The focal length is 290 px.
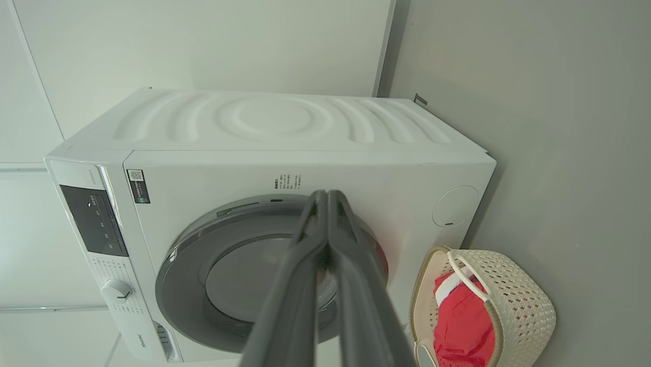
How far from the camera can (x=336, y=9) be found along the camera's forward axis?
0.746 meters

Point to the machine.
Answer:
[271,120]

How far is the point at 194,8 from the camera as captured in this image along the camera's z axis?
67.5cm

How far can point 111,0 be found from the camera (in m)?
0.634

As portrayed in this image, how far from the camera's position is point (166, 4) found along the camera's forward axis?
25.70 inches

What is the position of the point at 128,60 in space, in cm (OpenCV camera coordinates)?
(-48.7, -30.5, 70.2)

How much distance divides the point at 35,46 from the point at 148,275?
0.692 m

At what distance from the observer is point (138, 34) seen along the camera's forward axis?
0.672m

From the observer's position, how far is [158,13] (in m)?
0.657

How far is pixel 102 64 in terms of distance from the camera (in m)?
0.703

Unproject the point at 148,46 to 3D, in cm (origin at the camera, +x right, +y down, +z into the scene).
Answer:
(-43.1, -33.2, 69.2)

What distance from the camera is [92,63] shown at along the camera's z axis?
0.697 meters
